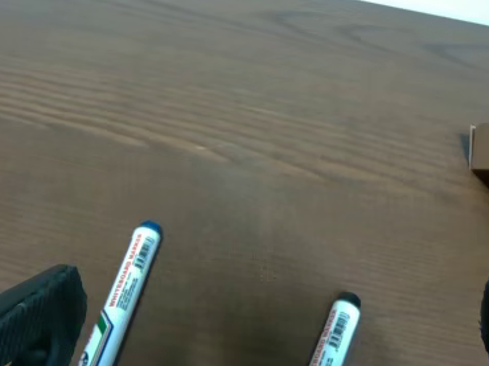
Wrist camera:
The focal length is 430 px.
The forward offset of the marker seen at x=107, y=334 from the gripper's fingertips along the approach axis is 7.3 centimeters.
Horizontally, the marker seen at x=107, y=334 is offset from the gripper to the left.
